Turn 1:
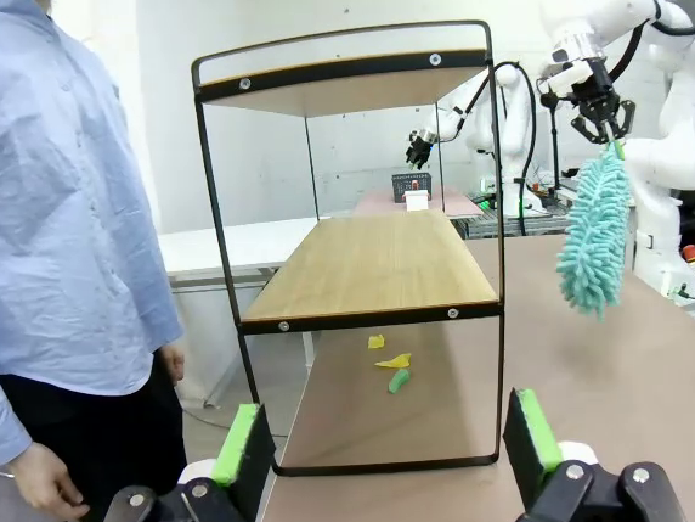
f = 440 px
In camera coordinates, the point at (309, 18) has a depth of 10.2 feet.
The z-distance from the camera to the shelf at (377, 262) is 1.4 feet.
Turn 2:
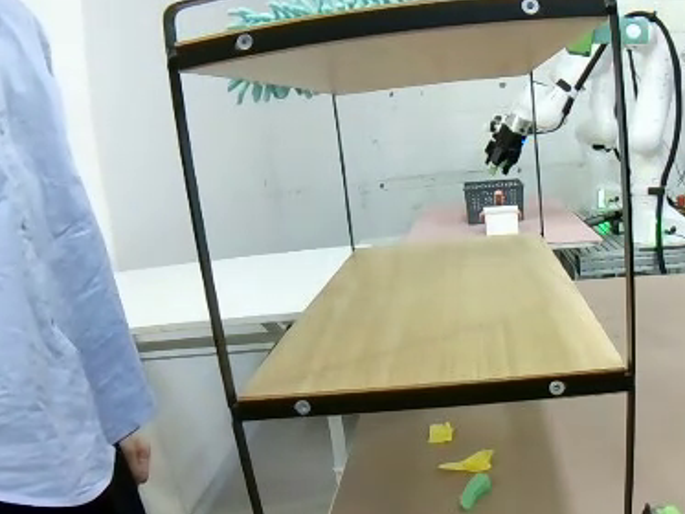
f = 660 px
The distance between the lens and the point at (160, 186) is 7.2 feet.
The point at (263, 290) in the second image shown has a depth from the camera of 4.4 feet.
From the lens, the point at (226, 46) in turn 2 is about 1.0 feet away.
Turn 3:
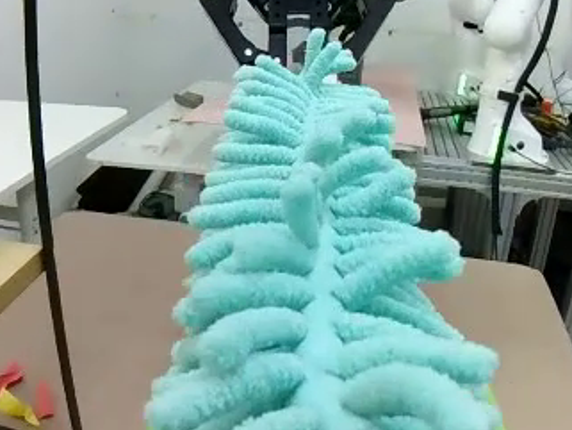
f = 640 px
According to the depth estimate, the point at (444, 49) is 8.9 feet from the camera.
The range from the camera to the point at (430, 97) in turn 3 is 7.6 feet.
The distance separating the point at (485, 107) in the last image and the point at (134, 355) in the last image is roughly 4.3 feet.
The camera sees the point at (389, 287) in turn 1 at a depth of 1.2 feet.
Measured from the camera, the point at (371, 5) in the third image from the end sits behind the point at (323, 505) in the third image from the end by 9.0 feet.
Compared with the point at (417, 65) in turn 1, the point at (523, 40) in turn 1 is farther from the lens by 9.1 feet.
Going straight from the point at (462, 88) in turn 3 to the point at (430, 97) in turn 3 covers 0.4 feet.
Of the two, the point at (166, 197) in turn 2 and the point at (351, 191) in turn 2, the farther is the point at (351, 191) in turn 2.
